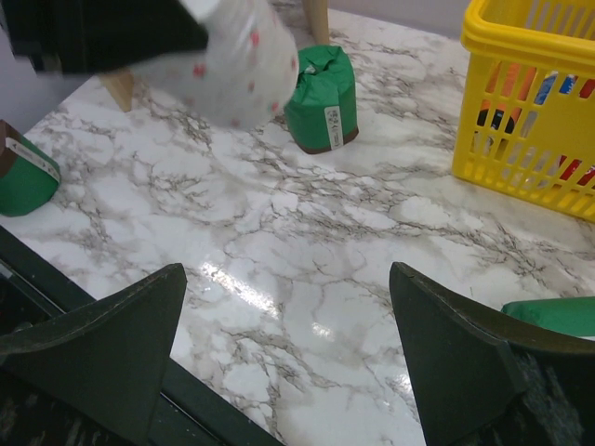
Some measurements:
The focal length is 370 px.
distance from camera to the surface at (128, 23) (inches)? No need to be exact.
roughly 7 in
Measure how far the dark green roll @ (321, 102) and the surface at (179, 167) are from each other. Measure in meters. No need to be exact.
roughly 0.26 m
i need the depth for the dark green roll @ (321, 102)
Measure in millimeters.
roughly 471 mm
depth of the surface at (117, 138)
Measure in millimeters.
roughly 650 mm
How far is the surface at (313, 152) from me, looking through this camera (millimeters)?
roughly 568 mm
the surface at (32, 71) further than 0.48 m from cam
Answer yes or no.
yes
